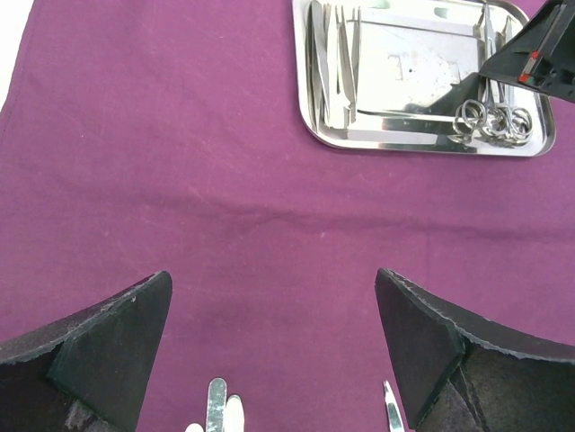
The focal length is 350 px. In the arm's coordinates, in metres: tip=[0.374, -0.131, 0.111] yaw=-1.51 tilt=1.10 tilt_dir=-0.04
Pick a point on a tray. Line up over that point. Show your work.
Tray: pixel (422, 47)
Spot straight below the gripper: (252, 289)
Error right in the picture ~ 0.147 m
Error up in the picture ~ 0.217 m
Picture right, in the arm's axes = (cos(yaw), sin(yaw)) = (cos(-1.51), sin(-1.51)) = (0.061, -0.998)
Picture up, in the arm's axes = (-sin(yaw), cos(yaw)) = (0.998, 0.061)
Move = error right * picture right + error up * picture up = 0.147 * (0.061, -0.998) + 0.217 * (0.998, 0.061) = (0.226, -0.133) m
Target = tip + move = (0.374, -0.131) + (0.226, -0.133) = (0.600, -0.264) m
Length of the move = sqrt(0.226**2 + (-0.133)**2) = 0.262 m
Lined up before the move (within 0.02 m)? 0.262 >= 0.02, so no
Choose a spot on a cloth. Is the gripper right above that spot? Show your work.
Cloth: pixel (158, 150)
Spot straight below the gripper: (252, 289)
Error right in the picture ~ -0.068 m
Error up in the picture ~ 0.093 m
Picture right, in the arm's axes = (cos(yaw), sin(yaw)) = (cos(-1.51), sin(-1.51)) = (0.061, -0.998)
Picture up, in the arm's axes = (-sin(yaw), cos(yaw)) = (0.998, 0.061)
Move = error right * picture right + error up * picture up = -0.068 * (0.061, -0.998) + 0.093 * (0.998, 0.061) = (0.089, 0.074) m
Target = tip + move = (0.374, -0.131) + (0.089, 0.074) = (0.463, -0.057) m
Length of the move = sqrt(0.089**2 + 0.074**2) = 0.116 m
Lined up (within 0.02 m)? 0.116 >= 0.02, so no
